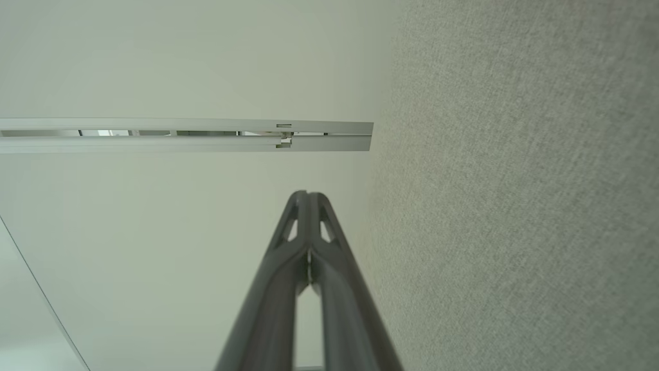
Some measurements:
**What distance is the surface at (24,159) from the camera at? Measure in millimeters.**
about 513 millimeters

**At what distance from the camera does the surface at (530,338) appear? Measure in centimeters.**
about 17.4 centimeters

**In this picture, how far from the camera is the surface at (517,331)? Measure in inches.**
about 7.2 inches

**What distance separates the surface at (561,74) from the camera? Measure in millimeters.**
about 150 millimeters

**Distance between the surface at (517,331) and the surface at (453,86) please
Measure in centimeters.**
about 15.9 centimeters

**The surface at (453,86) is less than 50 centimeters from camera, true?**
yes

